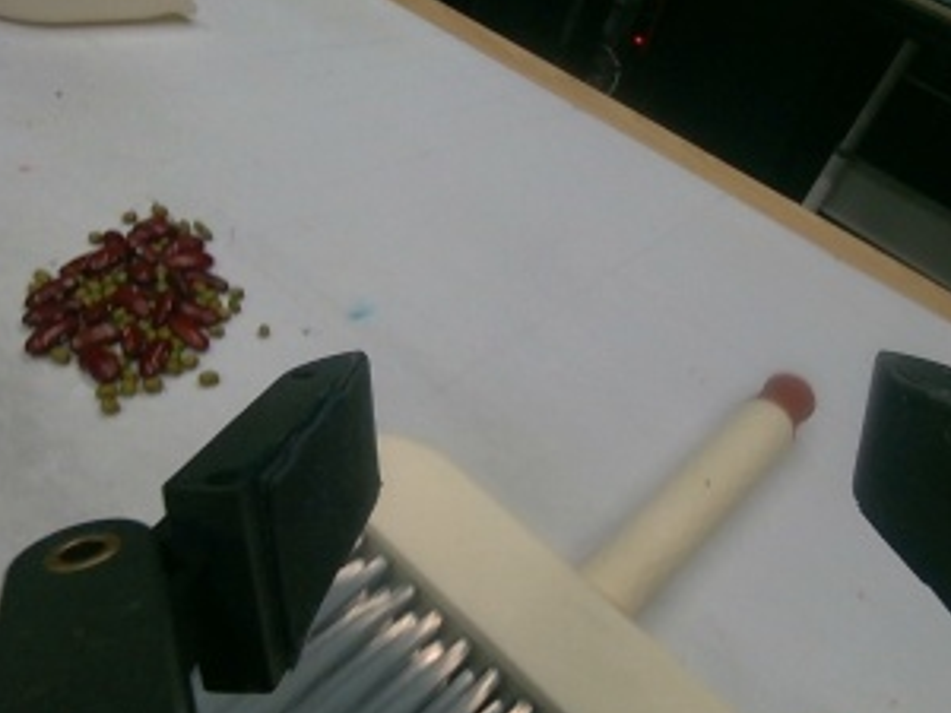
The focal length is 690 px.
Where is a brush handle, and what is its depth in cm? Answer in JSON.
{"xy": [626, 571], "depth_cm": 18.9}
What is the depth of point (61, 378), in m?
0.197
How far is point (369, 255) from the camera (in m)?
0.282
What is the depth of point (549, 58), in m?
1.710
